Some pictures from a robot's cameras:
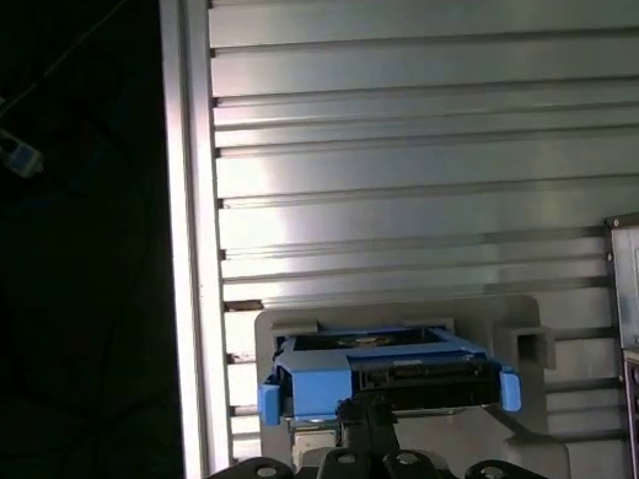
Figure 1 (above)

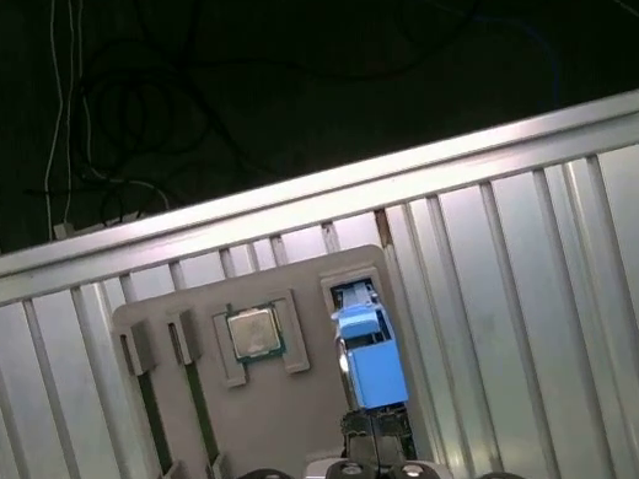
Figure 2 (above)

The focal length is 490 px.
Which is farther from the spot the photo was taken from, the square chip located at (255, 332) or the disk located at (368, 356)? square chip
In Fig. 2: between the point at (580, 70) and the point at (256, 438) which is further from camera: point at (580, 70)
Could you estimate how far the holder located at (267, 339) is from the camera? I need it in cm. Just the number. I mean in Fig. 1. 36.4
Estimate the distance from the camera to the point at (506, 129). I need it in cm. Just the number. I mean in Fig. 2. 35.2
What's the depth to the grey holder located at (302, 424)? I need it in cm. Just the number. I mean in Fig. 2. 35.7
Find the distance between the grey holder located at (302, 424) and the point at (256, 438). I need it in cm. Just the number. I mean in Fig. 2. 3.7
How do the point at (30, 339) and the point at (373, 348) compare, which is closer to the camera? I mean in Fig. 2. point at (373, 348)
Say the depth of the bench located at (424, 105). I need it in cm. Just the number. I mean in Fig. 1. 38.3
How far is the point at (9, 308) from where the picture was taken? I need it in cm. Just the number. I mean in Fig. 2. 37.4
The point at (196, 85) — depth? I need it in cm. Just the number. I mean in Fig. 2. 120.2
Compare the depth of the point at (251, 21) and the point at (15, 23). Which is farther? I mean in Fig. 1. point at (15, 23)
